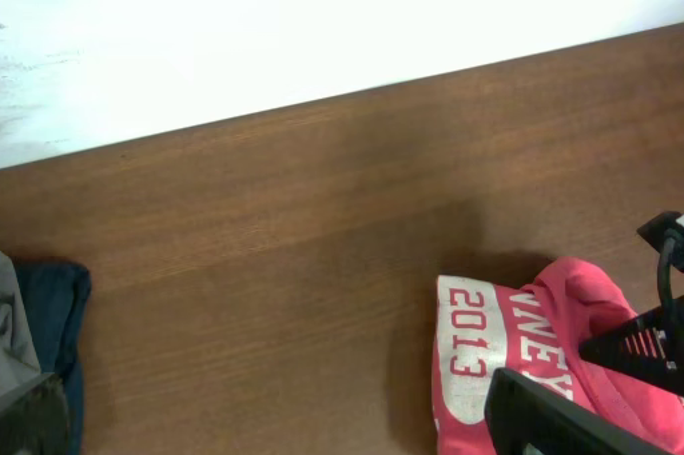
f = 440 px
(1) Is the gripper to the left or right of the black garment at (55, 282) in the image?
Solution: right
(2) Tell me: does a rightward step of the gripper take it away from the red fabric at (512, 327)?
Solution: no
